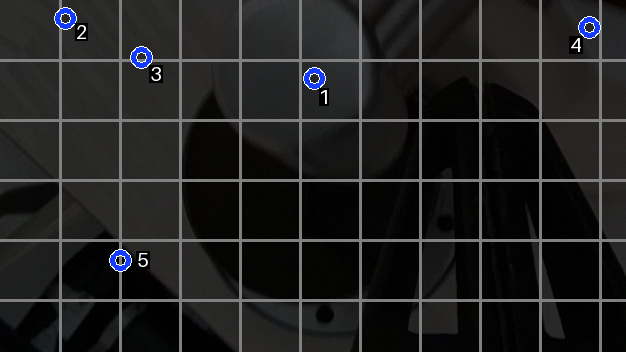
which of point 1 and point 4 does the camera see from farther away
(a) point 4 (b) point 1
a
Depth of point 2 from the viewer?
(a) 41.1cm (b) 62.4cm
a
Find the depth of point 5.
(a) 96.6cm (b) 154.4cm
a
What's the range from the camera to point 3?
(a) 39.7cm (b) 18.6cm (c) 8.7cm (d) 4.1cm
a
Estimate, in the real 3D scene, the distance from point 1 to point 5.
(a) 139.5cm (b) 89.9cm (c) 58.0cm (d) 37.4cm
b
